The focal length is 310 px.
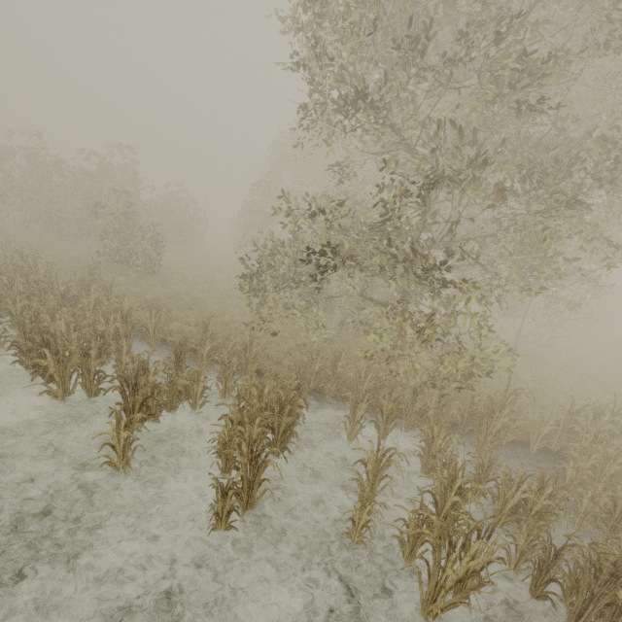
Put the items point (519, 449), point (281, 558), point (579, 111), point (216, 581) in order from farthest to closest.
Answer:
point (579, 111), point (519, 449), point (281, 558), point (216, 581)

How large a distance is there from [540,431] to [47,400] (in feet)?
42.2

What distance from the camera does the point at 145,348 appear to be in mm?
10484

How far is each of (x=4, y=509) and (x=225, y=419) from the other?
3.65 m

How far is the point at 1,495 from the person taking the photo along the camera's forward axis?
208 inches

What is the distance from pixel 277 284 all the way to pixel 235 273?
45.2 feet

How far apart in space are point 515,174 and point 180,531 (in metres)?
9.59

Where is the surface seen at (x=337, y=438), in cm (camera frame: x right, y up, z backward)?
(69, -329, -801)

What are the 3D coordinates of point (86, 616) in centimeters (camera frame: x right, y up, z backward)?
(-287, -391, -398)

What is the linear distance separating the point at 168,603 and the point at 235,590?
2.93ft

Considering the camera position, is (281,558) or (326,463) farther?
(326,463)

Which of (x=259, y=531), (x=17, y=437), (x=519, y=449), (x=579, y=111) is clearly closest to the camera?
(x=259, y=531)

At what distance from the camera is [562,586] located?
4.53 metres

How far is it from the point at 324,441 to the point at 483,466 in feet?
11.6

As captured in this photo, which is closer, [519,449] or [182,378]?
[182,378]

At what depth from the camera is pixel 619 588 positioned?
4039mm

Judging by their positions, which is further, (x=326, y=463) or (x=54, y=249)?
(x=54, y=249)

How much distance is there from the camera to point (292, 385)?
696cm

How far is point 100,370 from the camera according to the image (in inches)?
288

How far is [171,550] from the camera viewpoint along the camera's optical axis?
4.88m

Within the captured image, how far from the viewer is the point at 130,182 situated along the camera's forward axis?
23.4 metres

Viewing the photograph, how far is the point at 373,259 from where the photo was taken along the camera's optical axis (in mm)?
5836

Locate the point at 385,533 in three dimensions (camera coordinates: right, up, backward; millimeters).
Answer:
(1370, -4092, -5730)
